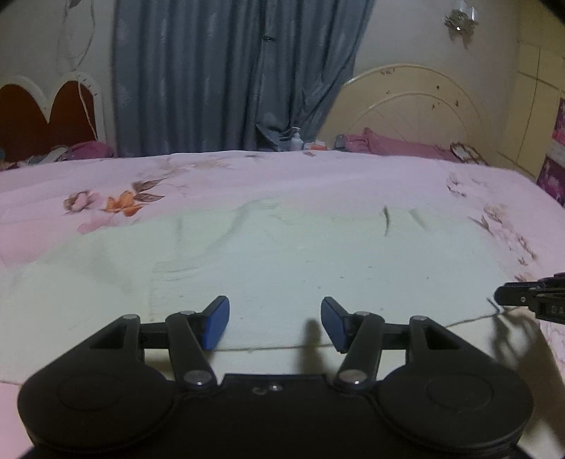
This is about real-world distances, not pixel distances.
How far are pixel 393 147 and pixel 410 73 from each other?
0.581 metres

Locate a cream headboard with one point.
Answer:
[417, 105]

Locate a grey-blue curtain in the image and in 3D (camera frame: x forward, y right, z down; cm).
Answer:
(229, 74), at (115.9, -24.1, -86.1)

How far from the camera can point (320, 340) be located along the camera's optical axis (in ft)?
0.530

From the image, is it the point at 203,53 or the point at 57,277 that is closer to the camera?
the point at 57,277

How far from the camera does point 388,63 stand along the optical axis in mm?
1288

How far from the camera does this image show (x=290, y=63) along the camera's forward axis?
4.001ft

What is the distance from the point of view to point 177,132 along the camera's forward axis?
128.4 centimetres

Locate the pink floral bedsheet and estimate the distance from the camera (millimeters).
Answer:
(247, 176), 338 millimeters

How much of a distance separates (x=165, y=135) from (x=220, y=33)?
632 millimetres

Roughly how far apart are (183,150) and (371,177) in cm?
124.6

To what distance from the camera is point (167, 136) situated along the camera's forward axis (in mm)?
1275

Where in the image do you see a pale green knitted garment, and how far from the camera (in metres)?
[282,261], 0.218 metres

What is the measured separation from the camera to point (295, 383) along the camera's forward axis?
0.058 meters

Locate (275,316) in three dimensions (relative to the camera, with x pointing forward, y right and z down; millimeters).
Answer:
(174, 0, 52)

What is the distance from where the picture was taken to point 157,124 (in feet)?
3.996

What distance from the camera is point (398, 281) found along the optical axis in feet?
0.699

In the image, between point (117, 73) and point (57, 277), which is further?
point (117, 73)

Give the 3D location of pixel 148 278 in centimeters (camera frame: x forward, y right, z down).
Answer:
(18.5, -9.8, 3.0)

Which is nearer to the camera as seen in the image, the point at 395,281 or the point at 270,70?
the point at 395,281

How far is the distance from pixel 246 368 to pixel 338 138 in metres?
1.617
